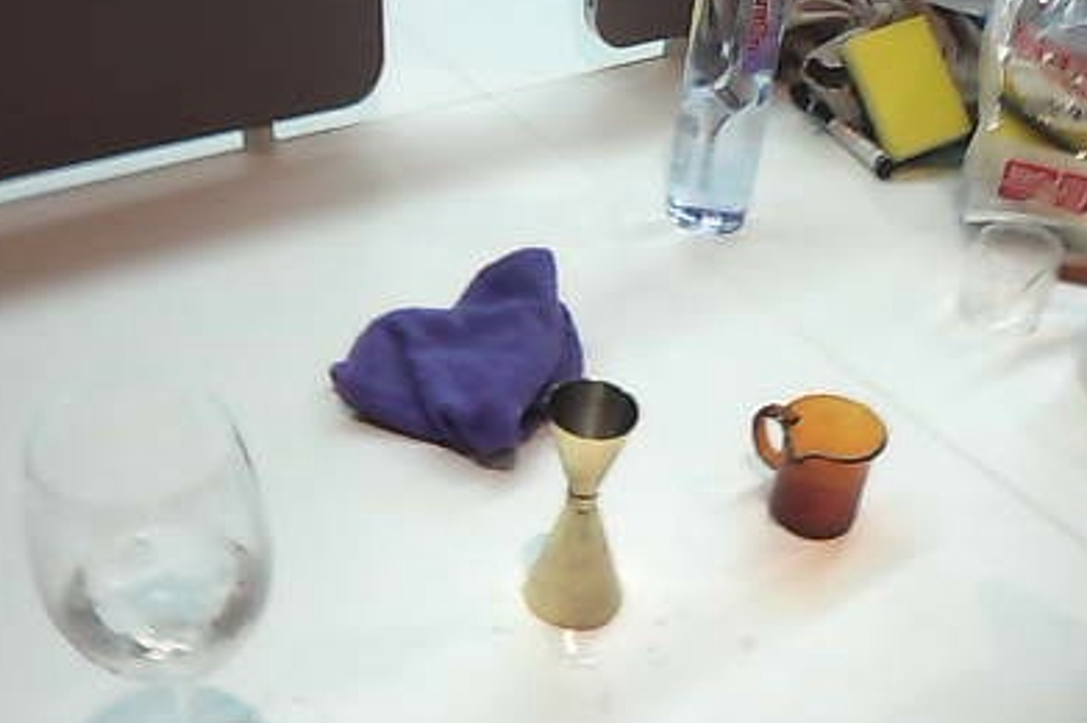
Question: Compared to 9.8 centimetres, is the cup located at (832, 437) wider? Yes or no?
Answer: no

Question: Please work out how wide the purple cloth is.
Answer: In reality, the purple cloth is 12.8 centimetres wide.

Question: Estimate how far the purple cloth located at (454, 376) lies from the jigger located at (574, 585) in the physical scene.
Answer: Going straight from the jigger located at (574, 585) to the purple cloth located at (454, 376) covers 17.2 centimetres.

Question: Depth of the jigger from the viewer?
Answer: In this image, the depth of the jigger is roughly 62.5 centimetres.

